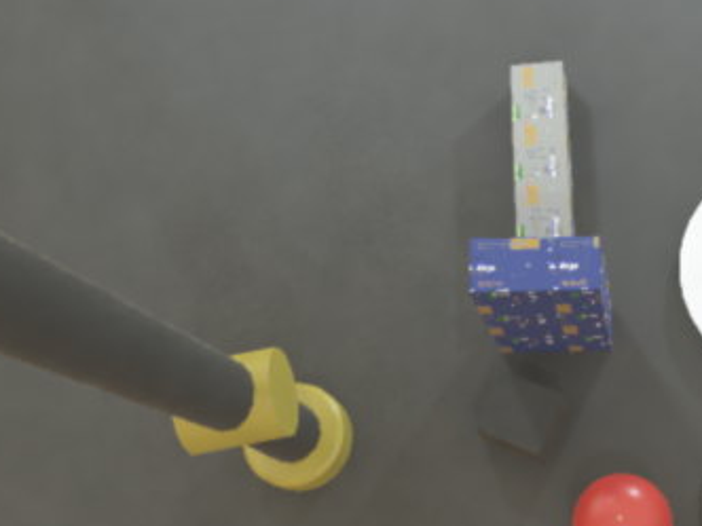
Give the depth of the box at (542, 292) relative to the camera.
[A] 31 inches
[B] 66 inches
[A] 31 inches
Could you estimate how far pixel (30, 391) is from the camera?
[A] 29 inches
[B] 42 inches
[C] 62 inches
[B] 42 inches
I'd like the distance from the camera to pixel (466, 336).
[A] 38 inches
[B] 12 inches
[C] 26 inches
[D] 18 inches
[A] 38 inches
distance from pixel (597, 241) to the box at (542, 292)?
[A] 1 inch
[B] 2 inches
[B] 2 inches
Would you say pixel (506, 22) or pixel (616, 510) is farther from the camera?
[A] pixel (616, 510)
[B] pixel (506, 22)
[B] pixel (506, 22)
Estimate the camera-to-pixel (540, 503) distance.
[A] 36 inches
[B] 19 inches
[A] 36 inches
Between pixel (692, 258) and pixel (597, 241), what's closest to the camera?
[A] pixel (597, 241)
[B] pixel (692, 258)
[A] pixel (597, 241)
